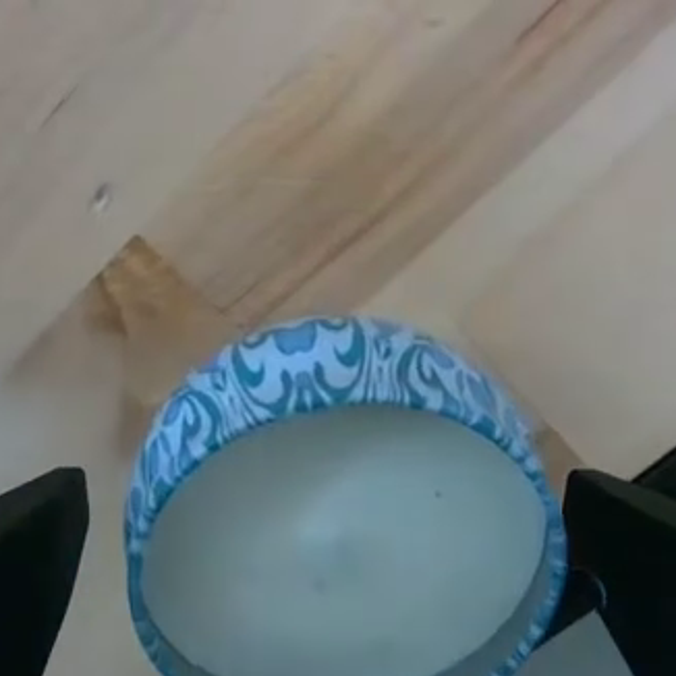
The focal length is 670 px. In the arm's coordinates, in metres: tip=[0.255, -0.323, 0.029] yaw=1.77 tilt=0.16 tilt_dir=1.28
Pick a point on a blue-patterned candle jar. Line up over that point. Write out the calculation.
Blue-patterned candle jar: at (349, 542)
Spot straight below the gripper: (331, 496)
Error right in the picture ~ -0.001 m
Error up in the picture ~ 0.001 m
Picture right, in the arm's axes = (cos(yaw), sin(yaw)) = (cos(1.77), sin(1.77)) = (-0.198, 0.980)
Picture up, in the arm's axes = (-sin(yaw), cos(yaw)) = (-0.980, -0.198)
Move = error right * picture right + error up * picture up = -0.001 * (-0.198, 0.980) + 0.001 * (-0.980, -0.198) = (-0.001, -0.001) m
Goal = tip + move = (0.255, -0.323) + (-0.001, -0.001) = (0.254, -0.324) m
Distance to move = sqrt((-0.001)**2 + (-0.001)**2) = 0.001 m
Lined up before moving (within 0.02 m)? 0.001 < 0.02, so yes
